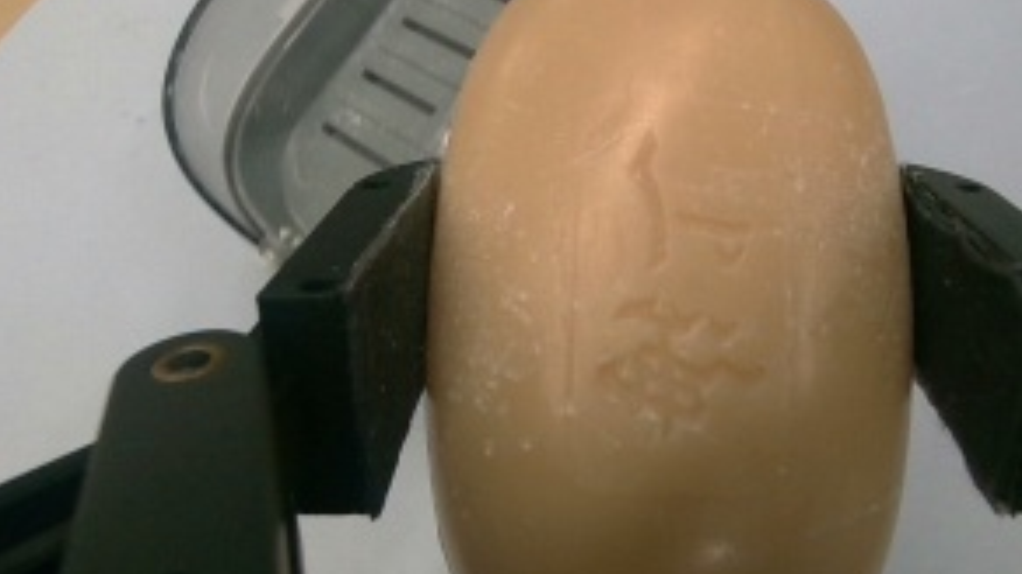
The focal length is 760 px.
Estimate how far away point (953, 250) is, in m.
0.087
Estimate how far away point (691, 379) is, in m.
0.079
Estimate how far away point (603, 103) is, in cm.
8.8
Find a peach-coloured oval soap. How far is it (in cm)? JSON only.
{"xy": [670, 271], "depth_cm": 8.1}
